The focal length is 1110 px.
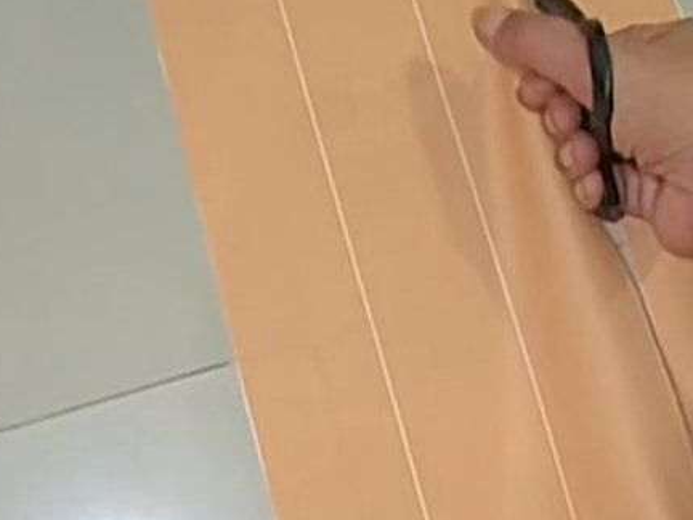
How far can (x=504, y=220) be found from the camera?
1.577ft

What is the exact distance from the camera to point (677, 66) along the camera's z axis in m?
0.401

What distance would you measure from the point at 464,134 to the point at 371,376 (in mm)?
115

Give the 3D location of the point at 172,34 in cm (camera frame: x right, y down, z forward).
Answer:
(-8.0, -10.3, 50.7)

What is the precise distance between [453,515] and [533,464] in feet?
0.129

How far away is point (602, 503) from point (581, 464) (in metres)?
0.018

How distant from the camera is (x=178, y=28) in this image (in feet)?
1.665

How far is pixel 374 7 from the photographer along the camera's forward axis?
50.6 centimetres

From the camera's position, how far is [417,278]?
484 millimetres

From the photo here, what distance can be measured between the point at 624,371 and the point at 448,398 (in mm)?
75

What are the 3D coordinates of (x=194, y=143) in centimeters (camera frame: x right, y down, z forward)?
(-6.8, -5.2, 49.9)

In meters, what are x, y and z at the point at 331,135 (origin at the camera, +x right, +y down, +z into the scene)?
(-0.007, -0.056, 0.497)

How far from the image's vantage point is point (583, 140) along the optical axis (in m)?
0.436

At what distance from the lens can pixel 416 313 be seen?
48.1 centimetres

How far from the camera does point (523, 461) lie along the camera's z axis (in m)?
0.462

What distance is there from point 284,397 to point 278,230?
7.2cm

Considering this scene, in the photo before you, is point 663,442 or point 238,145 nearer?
point 663,442

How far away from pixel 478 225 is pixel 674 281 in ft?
0.290

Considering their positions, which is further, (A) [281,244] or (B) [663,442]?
(A) [281,244]

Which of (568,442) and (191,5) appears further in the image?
(191,5)

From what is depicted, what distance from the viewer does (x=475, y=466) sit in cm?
46.6
